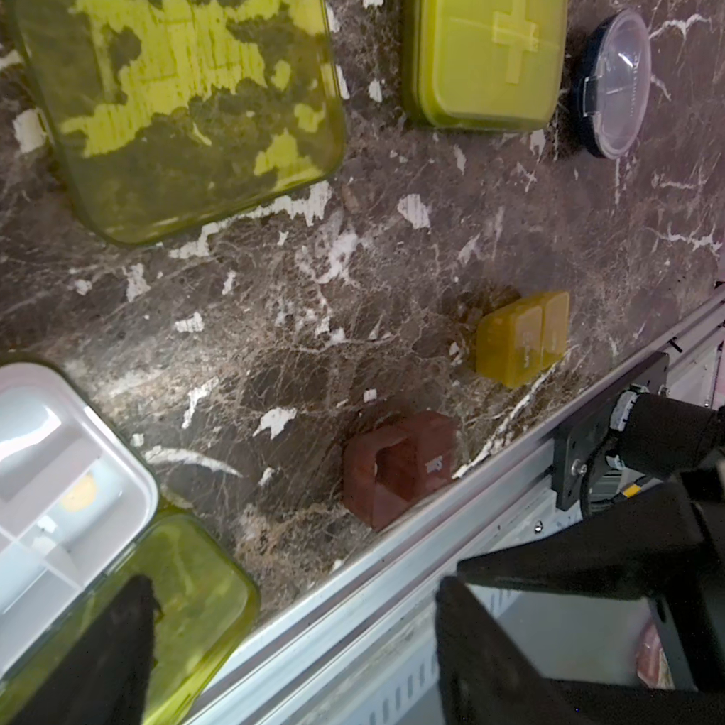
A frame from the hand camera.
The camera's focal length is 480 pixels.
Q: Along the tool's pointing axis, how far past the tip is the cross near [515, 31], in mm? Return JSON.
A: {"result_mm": 177}
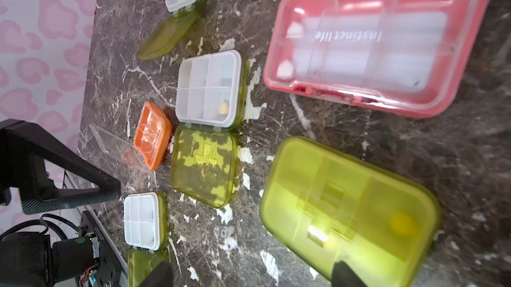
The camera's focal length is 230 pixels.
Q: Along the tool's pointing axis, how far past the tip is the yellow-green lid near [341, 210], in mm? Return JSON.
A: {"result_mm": 42}
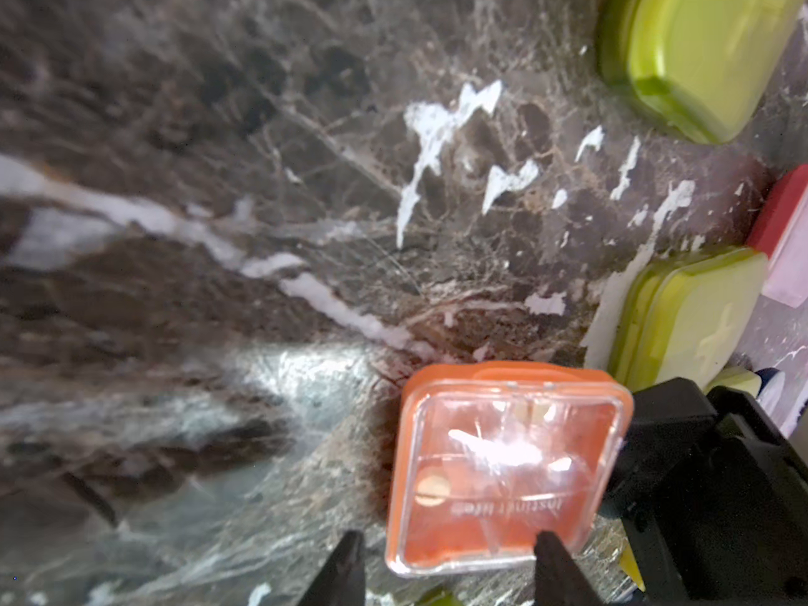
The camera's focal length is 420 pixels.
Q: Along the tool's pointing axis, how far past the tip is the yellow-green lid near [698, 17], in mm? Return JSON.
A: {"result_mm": 63}
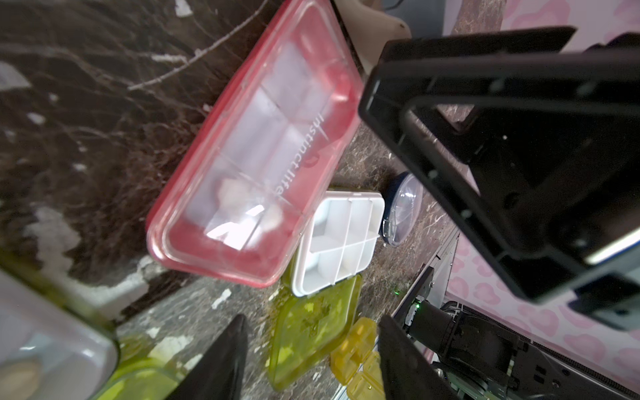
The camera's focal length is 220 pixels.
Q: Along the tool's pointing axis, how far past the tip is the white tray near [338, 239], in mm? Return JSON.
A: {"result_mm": 63}
